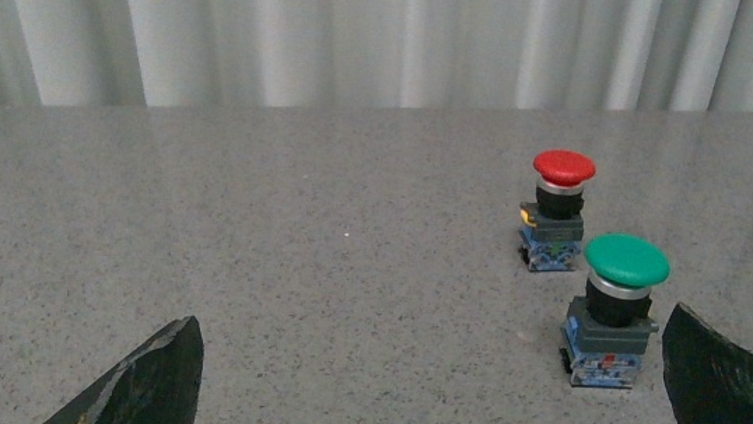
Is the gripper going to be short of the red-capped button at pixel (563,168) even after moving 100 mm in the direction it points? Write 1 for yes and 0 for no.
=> 1
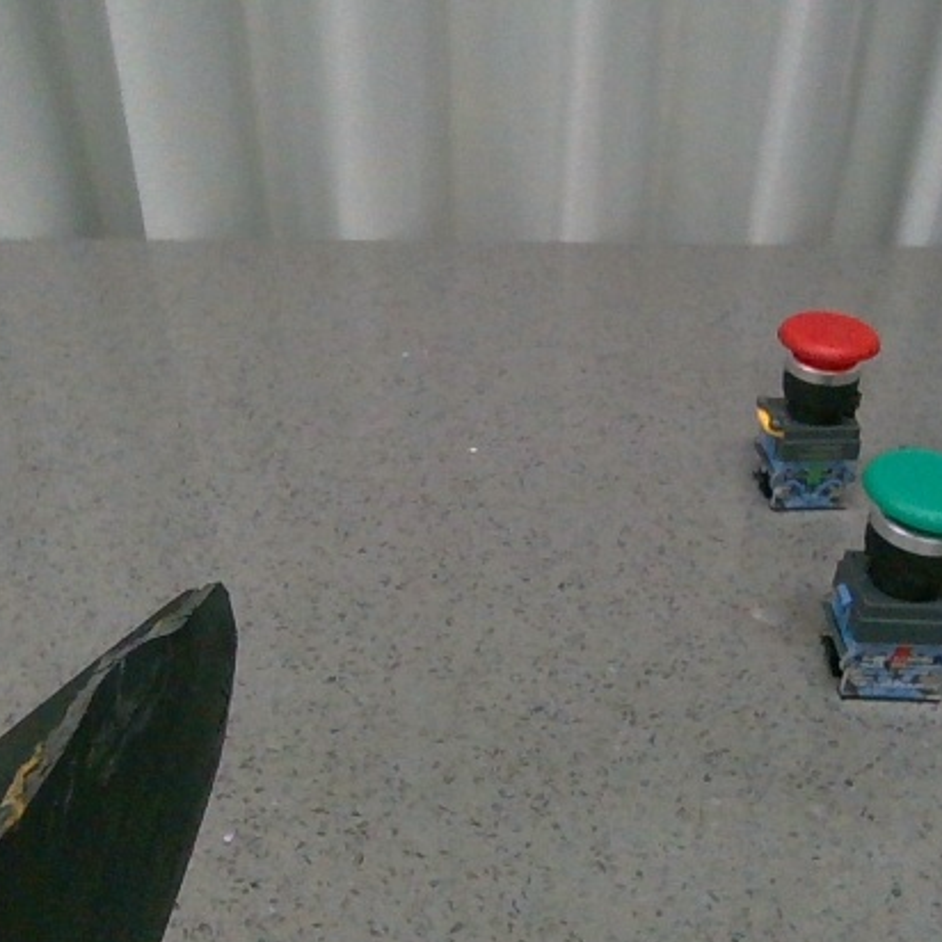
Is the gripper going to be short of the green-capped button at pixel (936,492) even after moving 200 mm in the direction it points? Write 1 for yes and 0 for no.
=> 0
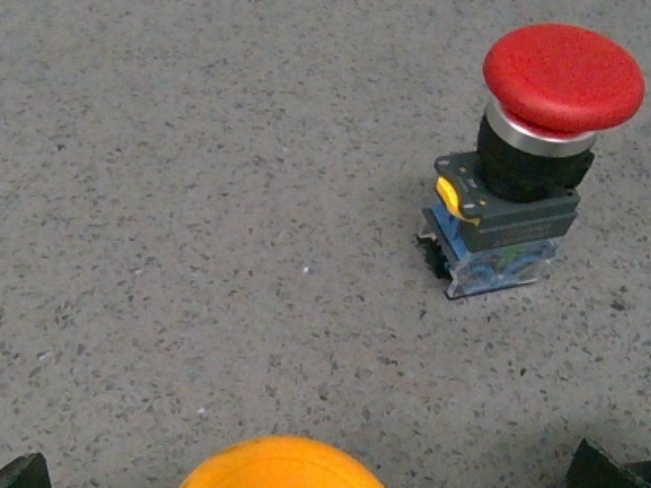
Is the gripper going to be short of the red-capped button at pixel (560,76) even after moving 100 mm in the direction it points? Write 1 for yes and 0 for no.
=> 0
